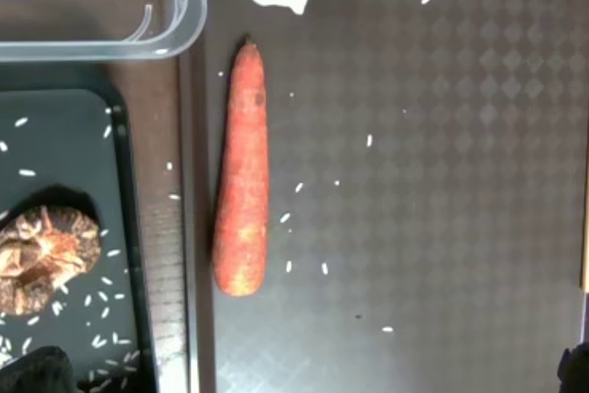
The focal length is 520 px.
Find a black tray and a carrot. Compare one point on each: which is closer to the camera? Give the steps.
Black tray: at (373, 369), depth ≈ 33.6 cm
Carrot: at (242, 207), depth ≈ 27.6 cm
Compare the depths: 27.6 < 33.6
Closer: carrot
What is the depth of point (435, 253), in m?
0.340
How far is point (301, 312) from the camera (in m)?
0.315
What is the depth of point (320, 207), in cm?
31.1
